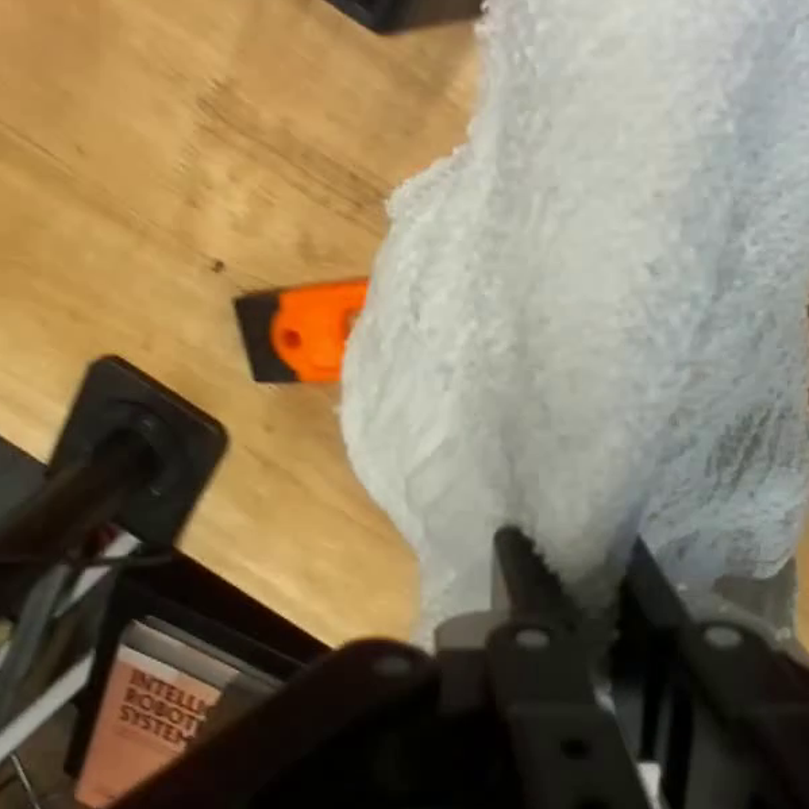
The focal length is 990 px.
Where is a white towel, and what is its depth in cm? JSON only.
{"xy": [582, 353], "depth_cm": 14.8}
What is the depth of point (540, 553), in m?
0.155
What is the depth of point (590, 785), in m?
0.092
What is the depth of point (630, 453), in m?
0.146
